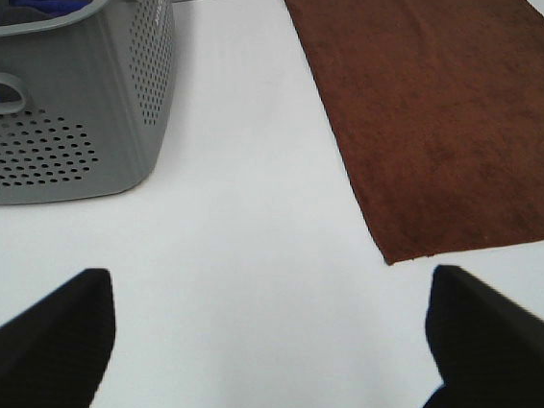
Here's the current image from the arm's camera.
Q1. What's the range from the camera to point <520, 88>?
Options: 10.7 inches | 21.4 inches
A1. 21.4 inches

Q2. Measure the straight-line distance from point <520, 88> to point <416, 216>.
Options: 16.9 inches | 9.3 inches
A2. 9.3 inches

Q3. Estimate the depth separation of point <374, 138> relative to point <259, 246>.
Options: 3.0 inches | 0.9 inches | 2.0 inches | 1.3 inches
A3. 3.0 inches

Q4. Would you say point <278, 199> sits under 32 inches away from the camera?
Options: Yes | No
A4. Yes

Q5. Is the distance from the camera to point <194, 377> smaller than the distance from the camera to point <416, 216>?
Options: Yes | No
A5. Yes

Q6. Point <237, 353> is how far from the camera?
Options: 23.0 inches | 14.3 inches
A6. 14.3 inches

